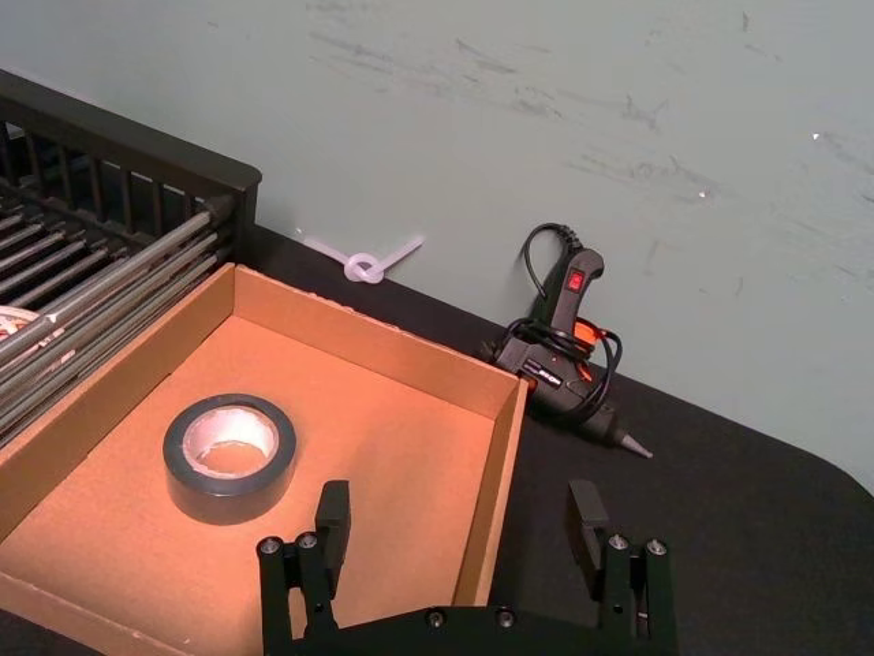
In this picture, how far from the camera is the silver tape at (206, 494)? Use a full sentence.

The silver tape at (206, 494) is at a depth of 23 centimetres.

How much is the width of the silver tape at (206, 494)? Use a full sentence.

Measured across, the silver tape at (206, 494) comes to 6 centimetres.

